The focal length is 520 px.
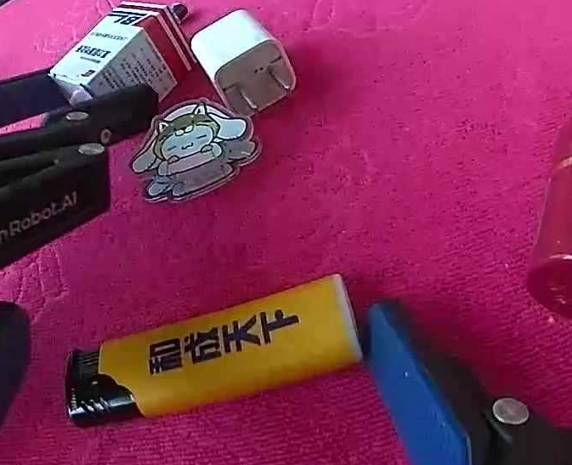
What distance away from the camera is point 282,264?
146 millimetres

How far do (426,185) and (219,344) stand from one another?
0.231 feet

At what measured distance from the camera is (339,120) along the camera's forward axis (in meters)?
0.168

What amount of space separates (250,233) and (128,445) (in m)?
0.070

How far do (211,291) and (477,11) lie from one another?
0.450 feet

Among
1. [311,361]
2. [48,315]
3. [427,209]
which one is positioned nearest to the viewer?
[311,361]

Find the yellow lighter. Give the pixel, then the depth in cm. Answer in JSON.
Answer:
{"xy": [218, 348], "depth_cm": 12.3}

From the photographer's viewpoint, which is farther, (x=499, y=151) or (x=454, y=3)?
(x=454, y=3)

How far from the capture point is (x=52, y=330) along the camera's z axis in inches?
6.15

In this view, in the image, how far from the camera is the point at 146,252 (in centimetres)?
16.3

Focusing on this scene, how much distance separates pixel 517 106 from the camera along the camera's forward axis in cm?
14.7

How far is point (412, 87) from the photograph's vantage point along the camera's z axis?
0.164 metres

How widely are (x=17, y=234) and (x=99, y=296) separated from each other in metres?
0.053

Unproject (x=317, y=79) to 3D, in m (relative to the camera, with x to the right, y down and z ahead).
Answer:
(0.012, -0.054, 0.182)

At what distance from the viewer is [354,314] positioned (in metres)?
0.130

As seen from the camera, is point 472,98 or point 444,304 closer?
point 444,304

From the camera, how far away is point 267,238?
0.152m

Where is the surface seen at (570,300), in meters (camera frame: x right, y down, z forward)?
(0.064, 0.017, 0.104)
